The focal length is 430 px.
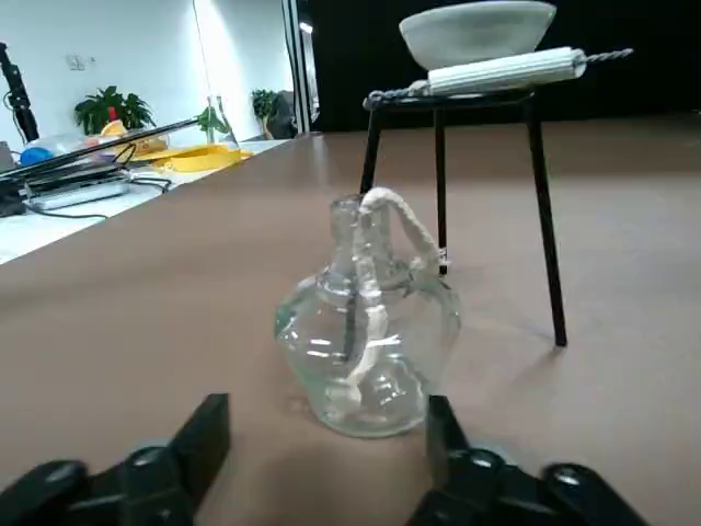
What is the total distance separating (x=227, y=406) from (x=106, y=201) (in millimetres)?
655

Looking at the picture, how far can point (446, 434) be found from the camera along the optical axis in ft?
0.38

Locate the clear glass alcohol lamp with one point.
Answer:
(366,330)

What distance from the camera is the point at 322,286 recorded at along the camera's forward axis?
0.648ft

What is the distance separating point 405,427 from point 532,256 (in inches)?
8.32

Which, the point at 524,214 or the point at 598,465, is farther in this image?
the point at 524,214

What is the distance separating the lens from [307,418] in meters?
0.19

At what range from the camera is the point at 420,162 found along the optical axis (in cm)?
75.2

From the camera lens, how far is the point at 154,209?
0.57 metres

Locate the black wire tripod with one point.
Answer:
[546, 218]

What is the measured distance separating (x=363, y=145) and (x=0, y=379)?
89.7cm

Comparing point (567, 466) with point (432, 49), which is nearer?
point (567, 466)

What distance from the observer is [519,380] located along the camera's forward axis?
0.661ft

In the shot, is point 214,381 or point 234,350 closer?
point 214,381

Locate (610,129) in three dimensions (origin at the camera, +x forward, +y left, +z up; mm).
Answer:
(961, -589, 318)

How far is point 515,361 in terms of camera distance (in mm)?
216

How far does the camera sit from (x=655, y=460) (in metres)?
0.15

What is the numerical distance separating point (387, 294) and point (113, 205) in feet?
1.97

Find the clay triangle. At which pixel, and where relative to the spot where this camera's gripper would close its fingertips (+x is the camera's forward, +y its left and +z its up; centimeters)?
[504,71], offset (2.1, -7.2, 13.3)

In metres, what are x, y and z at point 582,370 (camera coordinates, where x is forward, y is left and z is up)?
(0.205, -0.111, -0.049)
